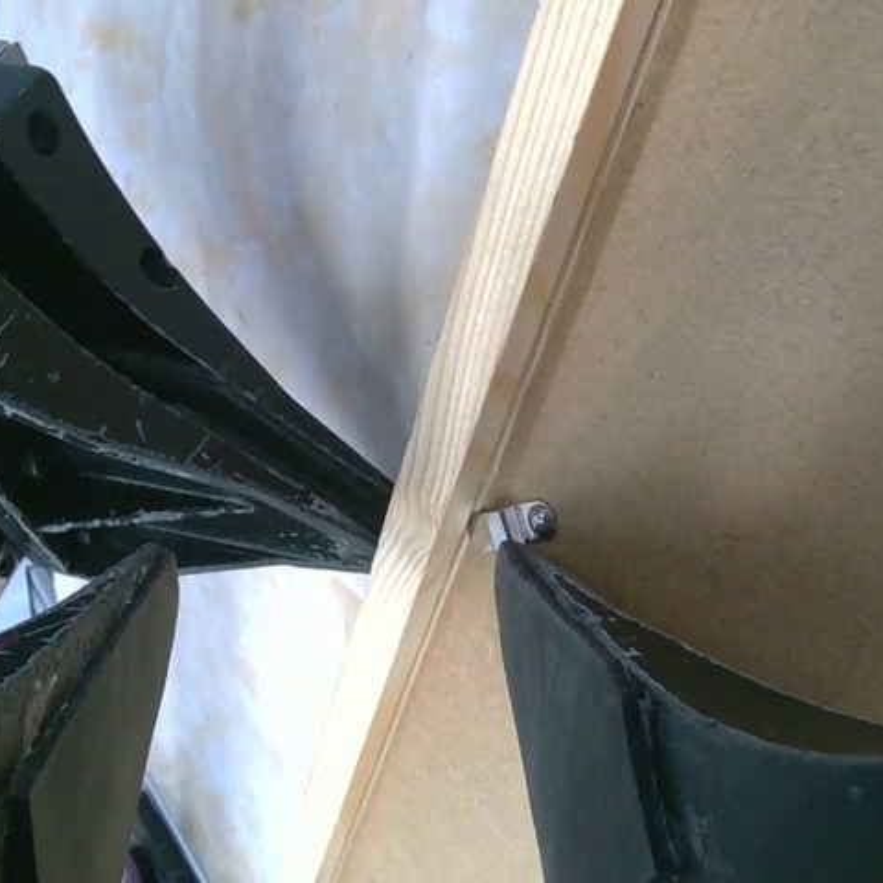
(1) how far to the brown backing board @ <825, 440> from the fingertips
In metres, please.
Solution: 0.083 metres.
